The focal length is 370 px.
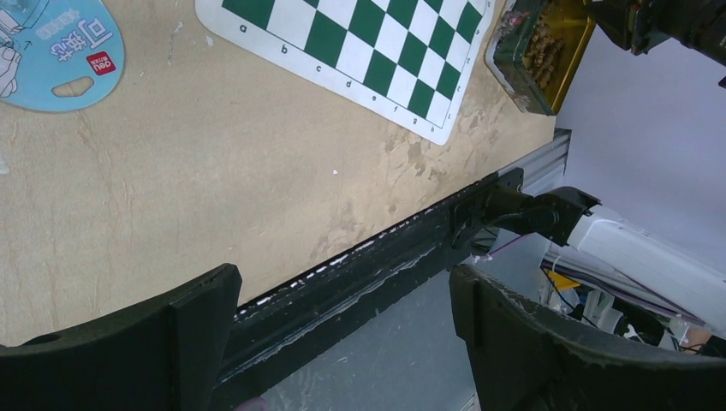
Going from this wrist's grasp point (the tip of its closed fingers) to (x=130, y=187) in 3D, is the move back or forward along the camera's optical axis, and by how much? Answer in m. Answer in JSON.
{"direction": "forward", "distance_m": 0.115}

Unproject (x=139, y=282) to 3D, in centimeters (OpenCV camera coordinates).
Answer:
(-18.0, 5.7, 28.6)

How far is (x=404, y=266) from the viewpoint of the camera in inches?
19.77

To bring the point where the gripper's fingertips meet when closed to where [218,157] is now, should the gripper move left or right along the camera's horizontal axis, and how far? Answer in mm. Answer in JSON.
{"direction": "left", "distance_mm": 114}

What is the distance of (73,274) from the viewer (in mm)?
255

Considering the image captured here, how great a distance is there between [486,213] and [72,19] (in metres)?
0.531

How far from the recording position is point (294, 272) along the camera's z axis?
0.387 metres

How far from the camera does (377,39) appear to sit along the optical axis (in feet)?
1.210

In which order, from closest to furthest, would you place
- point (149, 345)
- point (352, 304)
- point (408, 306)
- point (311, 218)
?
1. point (149, 345)
2. point (311, 218)
3. point (352, 304)
4. point (408, 306)

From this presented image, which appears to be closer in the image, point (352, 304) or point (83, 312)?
point (83, 312)

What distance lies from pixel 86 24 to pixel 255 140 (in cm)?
13.1

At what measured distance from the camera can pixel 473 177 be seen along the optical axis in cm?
57.1

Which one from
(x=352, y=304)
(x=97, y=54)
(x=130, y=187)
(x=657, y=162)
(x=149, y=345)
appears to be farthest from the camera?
(x=657, y=162)

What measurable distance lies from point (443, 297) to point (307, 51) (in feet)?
1.416

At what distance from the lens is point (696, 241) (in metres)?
0.645

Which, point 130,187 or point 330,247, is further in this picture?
point 330,247

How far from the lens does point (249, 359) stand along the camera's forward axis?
0.374 m

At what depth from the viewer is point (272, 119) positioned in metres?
0.320

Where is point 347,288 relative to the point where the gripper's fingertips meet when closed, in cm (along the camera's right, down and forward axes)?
(-1.8, 7.1, 29.4)

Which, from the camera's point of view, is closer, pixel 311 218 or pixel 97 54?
pixel 97 54

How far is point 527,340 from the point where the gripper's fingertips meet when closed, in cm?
7.8

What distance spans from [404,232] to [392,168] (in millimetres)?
94

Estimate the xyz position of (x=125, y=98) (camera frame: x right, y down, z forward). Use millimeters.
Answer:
(-163, -75, 245)

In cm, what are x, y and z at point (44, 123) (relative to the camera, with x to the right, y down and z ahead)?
(-19.7, -5.2, 22.2)

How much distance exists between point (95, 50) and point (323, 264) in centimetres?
27.2

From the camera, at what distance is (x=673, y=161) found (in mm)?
632

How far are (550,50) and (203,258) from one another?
0.594 m
